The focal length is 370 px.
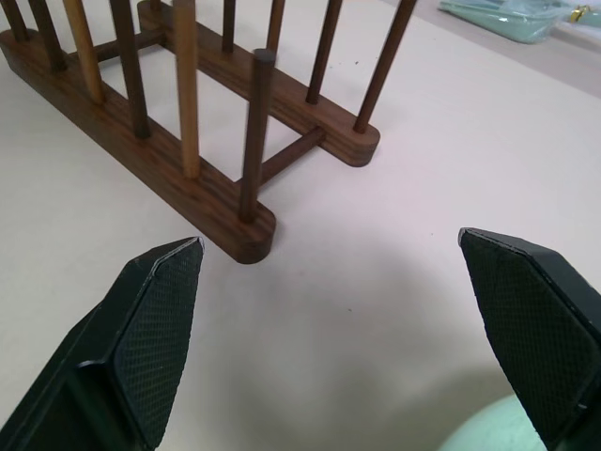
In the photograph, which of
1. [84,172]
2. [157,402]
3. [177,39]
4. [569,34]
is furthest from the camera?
[569,34]

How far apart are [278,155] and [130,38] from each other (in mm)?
88

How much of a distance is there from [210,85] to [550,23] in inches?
15.31

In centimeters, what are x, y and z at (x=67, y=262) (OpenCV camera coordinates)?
(-9.7, 1.6, 15.6)

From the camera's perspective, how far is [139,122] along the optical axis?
18.1 cm

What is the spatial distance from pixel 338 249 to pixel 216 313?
2.58 inches

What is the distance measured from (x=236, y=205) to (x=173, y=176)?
35mm

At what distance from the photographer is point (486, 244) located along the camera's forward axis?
0.09 meters

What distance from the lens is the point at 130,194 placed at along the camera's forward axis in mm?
186

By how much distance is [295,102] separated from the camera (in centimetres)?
23.0

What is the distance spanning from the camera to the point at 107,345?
5.9cm

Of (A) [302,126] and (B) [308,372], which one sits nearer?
(B) [308,372]

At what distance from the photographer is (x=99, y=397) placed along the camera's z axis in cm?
5.8

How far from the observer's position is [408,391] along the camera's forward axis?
0.463 ft

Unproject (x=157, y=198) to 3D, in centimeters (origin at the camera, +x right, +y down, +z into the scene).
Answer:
(-7.0, -1.3, 18.7)

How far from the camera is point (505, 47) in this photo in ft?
1.23

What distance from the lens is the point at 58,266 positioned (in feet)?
0.51

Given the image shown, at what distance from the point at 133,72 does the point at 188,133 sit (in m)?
0.04

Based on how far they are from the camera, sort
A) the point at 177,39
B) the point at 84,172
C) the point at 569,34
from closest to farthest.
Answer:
the point at 177,39
the point at 84,172
the point at 569,34

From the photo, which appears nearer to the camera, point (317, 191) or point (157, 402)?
point (157, 402)

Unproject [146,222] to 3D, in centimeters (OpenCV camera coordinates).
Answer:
(-7.1, -0.1, 17.7)

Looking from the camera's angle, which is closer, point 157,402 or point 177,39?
point 157,402

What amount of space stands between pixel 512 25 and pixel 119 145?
0.42 m
